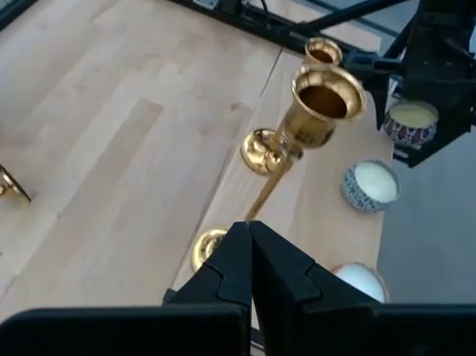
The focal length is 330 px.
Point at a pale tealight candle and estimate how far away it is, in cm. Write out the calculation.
Pixel: (376, 181)
Edge pixels: (358, 164), (394, 200)
Size in pixels = √((394 − 358)² + (200 − 164)²) = 51 px
Actual size ≈ 5.9 cm
Depth = focal length × actual size ÷ size in pixels = 330 × 5.9 ÷ 51 = 38.2 cm
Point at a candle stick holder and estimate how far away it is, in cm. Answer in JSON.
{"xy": [328, 103], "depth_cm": 14.2}
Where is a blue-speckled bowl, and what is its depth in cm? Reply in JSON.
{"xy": [357, 197], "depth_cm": 37.6}
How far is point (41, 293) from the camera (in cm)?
42.5
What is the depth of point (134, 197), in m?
0.51
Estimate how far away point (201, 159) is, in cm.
56.6
